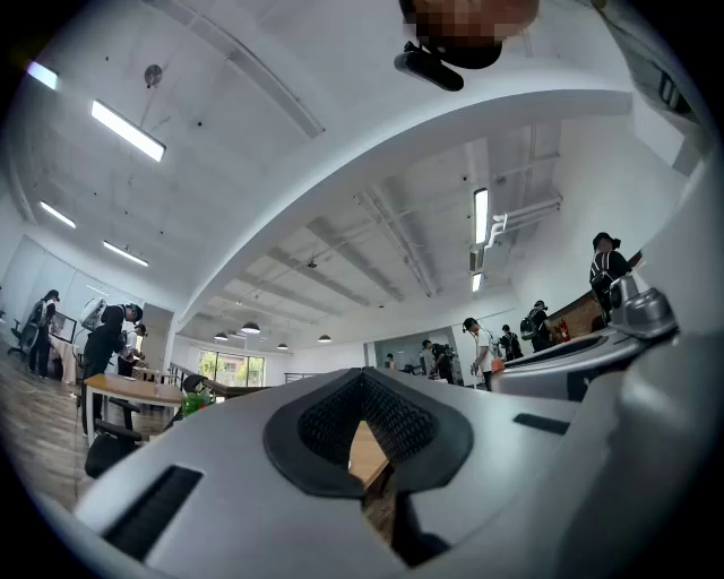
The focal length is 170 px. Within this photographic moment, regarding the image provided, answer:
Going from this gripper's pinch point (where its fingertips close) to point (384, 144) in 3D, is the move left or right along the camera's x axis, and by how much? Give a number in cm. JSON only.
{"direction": "right", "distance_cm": 11.2}

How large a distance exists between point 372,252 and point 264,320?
546.6 cm

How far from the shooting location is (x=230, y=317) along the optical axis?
5862 mm

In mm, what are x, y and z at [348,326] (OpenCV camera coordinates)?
(-513, 1573, 6796)

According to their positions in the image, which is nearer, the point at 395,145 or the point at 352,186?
the point at 395,145

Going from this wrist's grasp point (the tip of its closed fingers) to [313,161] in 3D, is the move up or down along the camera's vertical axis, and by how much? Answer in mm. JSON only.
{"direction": "up", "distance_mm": 1678}

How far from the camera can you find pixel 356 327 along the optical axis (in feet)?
21.881

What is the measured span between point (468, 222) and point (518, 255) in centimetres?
236.6

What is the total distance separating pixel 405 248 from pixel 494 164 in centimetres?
213.1

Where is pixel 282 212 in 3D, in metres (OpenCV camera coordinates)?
(-0.560, -0.534, 1.089)

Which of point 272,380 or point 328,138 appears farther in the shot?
point 272,380

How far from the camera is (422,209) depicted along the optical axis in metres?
2.758

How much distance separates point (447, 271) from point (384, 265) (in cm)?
196.3

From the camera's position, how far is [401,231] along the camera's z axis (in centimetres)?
301.5

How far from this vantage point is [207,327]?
17.139 ft

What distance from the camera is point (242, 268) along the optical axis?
1.630 m

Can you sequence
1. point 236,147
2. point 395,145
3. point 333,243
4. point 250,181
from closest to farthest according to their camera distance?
point 395,145 → point 236,147 → point 250,181 → point 333,243

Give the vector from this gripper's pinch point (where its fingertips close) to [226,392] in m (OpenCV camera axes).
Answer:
(-0.835, 0.597, 0.680)

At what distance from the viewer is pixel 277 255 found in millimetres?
3739

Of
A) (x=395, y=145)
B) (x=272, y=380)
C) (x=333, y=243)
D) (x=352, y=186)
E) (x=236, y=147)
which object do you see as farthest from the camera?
(x=272, y=380)

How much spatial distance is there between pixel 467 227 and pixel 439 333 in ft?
12.503

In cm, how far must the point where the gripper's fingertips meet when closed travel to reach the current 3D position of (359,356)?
654.3

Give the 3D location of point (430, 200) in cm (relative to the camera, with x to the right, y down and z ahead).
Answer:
(113.1, -143.1, 253.3)

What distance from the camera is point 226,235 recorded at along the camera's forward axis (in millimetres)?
3001

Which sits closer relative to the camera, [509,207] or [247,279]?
[509,207]

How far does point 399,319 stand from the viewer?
6208mm

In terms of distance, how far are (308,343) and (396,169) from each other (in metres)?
7.338
